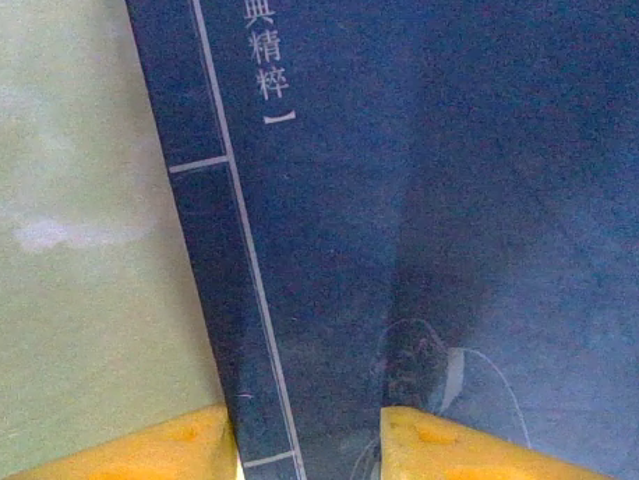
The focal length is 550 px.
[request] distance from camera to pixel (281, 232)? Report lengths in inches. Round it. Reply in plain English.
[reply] The range from the camera to pixel (281, 232) is 3 in.
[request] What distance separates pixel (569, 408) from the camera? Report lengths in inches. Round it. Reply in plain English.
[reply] From the viewpoint of this photo, pixel (569, 408) is 4 in away.
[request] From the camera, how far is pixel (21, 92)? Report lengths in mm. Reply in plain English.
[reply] Relative to the camera, pixel (21, 92) sits at a depth of 77 mm.
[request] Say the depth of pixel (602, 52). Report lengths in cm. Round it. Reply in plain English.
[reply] The distance from the camera to pixel (602, 52) is 8 cm.
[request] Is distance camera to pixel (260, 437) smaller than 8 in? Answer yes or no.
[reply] yes
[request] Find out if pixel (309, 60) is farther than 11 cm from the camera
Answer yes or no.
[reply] no
